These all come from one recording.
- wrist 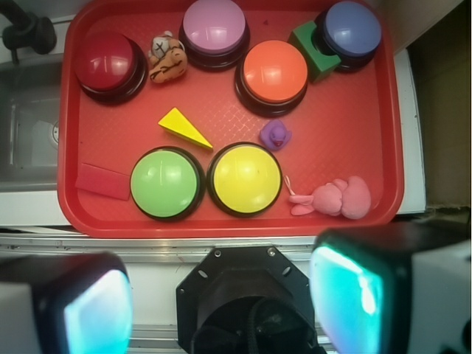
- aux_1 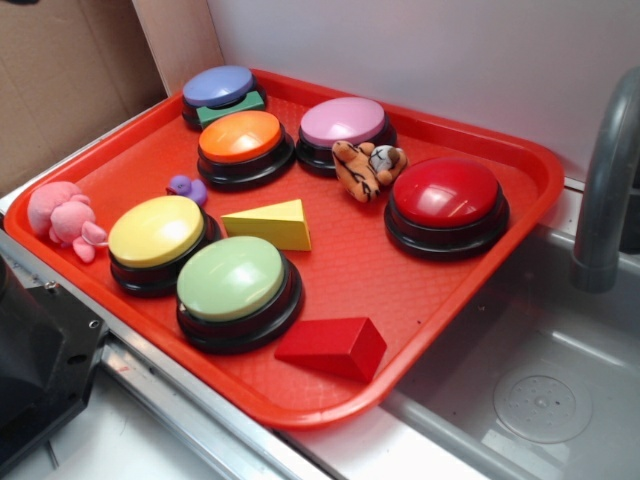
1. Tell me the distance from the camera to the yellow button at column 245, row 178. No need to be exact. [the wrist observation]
~10 inches
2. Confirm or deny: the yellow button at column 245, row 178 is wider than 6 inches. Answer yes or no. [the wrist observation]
No
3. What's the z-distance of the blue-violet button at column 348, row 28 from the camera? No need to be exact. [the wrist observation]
~10 inches
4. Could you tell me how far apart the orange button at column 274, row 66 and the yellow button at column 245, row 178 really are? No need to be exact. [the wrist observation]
~5 inches
